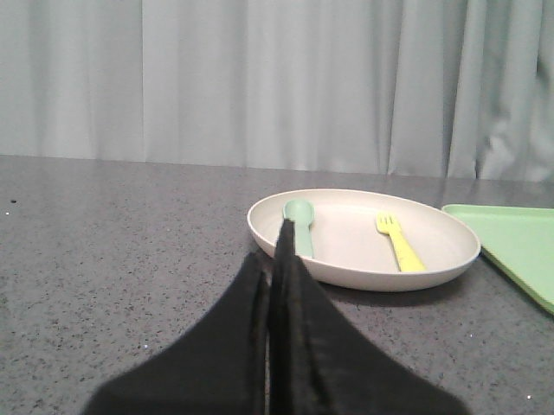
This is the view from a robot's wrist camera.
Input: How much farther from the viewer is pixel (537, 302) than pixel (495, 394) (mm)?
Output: 107
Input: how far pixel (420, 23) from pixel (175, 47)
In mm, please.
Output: 407
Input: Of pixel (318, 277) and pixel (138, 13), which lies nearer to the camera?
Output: pixel (318, 277)
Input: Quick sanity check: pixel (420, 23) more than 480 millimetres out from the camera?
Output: Yes
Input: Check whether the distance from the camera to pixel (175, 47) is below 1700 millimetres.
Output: Yes
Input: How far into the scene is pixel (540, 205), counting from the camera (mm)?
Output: 642
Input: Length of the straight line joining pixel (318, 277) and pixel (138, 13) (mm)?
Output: 560
